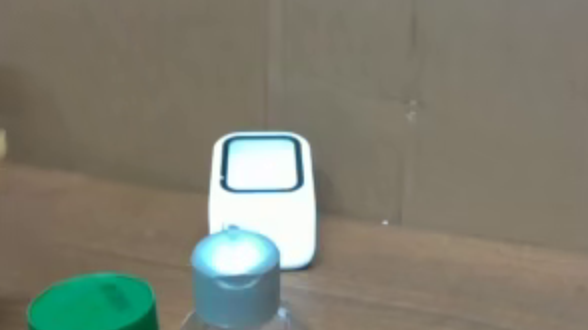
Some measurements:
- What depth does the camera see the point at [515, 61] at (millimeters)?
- approximately 566 mm
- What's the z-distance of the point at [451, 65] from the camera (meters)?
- approximately 0.590 m
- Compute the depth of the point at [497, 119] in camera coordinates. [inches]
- approximately 23.0 in
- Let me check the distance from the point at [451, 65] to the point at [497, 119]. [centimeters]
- approximately 6.3 cm
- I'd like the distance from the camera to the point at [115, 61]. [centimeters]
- approximately 74.8 cm
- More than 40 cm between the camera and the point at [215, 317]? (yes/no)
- no
